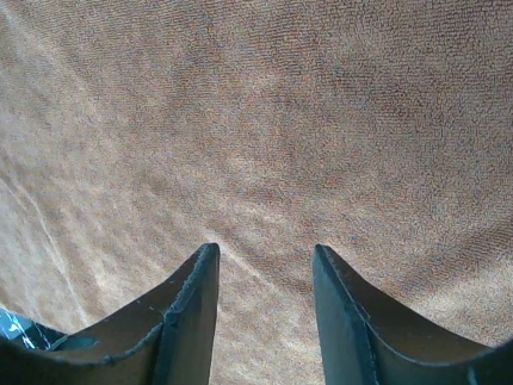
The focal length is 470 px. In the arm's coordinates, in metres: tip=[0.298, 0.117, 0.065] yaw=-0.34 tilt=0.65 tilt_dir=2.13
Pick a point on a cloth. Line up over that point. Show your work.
Cloth: at (401, 87)
Going straight down, the gripper lands at: (333, 188)
Gap right in the picture ≈ 0.023 m
Gap up in the picture ≈ 0.044 m
Picture right, in the arm's axes = (cos(yaw), sin(yaw)) = (cos(-0.34), sin(-0.34)) = (0.943, -0.333)
Picture up, in the arm's axes = (-sin(yaw), cos(yaw)) = (0.333, 0.943)
Move = gap right × picture right + gap up × picture up = 0.023 × (0.943, -0.333) + 0.044 × (0.333, 0.943) = (0.036, 0.034) m
Goal = tip + move = (0.298, 0.117) + (0.036, 0.034) = (0.334, 0.151) m
Distance to move = √(0.036² + 0.034²) = 0.050 m
Lined up to begin with (within 0.02 m)? 0.050 ≥ 0.02, so no
